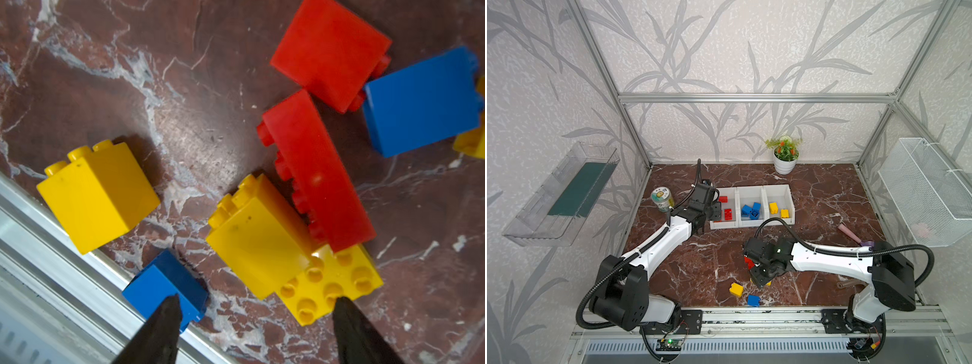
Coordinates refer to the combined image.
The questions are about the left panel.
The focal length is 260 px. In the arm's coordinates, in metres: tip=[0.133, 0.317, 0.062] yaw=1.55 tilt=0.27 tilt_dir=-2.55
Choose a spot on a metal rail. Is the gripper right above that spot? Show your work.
Metal rail: pixel (17, 215)
Spot straight below the gripper: (258, 267)
Error right in the picture ≈ -0.165 m
Error up in the picture ≈ -0.001 m
Picture right, in the arm's axes = (cos(yaw), sin(yaw)) = (cos(1.55), sin(1.55)) = (0.021, 1.000)
Picture up, in the arm's axes = (-sin(yaw), cos(yaw)) = (-1.000, 0.021)
Move = error right · picture right + error up · picture up = -0.165 · (0.021, 1.000) + (-0.001) · (-1.000, 0.021) = (-0.002, -0.165) m
Target = tip + move = (0.133, 0.317) + (-0.002, -0.165) = (0.131, 0.152) m
Distance to move = √((-0.002)² + (-0.165)²) = 0.165 m
Lined up (within 0.02 m)? 0.165 ≥ 0.02, so no
